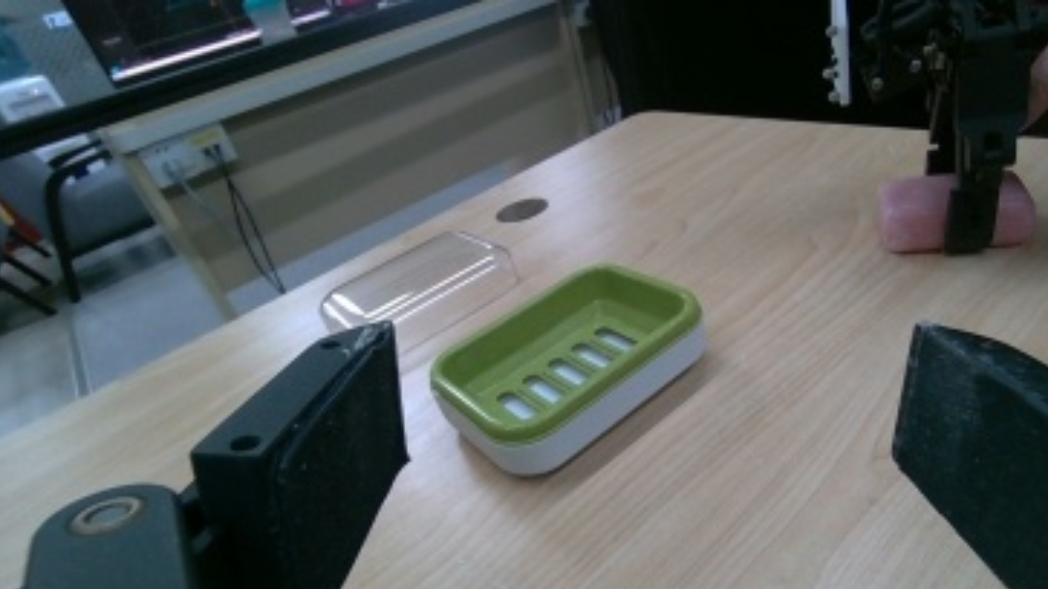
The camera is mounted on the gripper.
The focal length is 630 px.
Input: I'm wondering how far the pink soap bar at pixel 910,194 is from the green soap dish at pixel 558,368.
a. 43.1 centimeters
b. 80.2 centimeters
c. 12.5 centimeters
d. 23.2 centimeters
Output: d. 23.2 centimeters
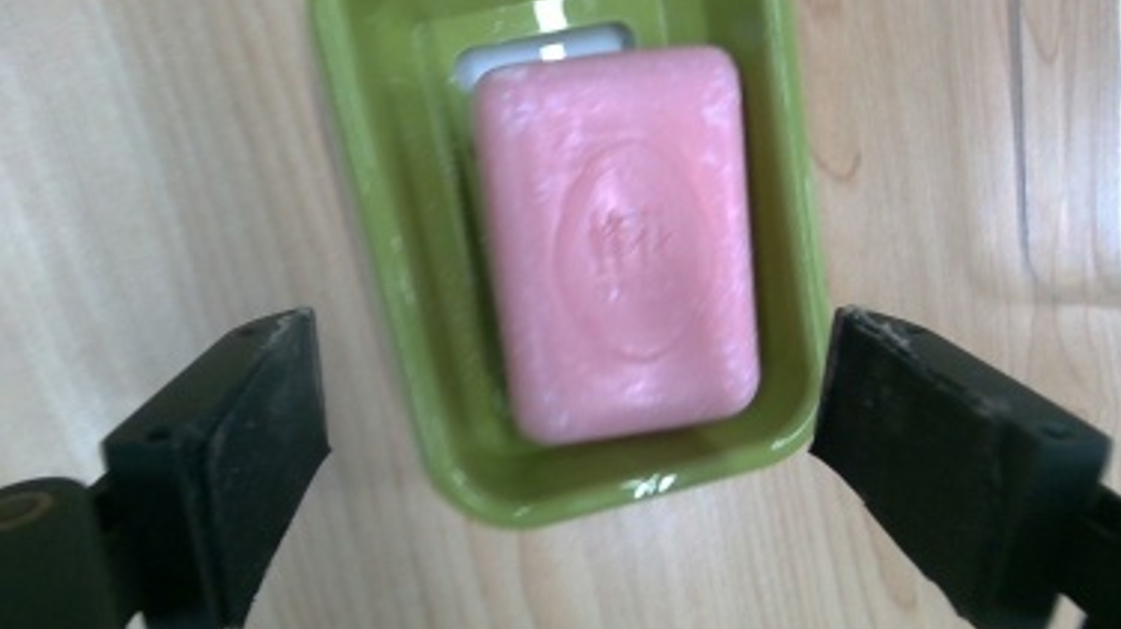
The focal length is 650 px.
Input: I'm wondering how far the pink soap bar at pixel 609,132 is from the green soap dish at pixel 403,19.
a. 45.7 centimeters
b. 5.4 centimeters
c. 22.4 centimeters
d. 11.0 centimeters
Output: b. 5.4 centimeters
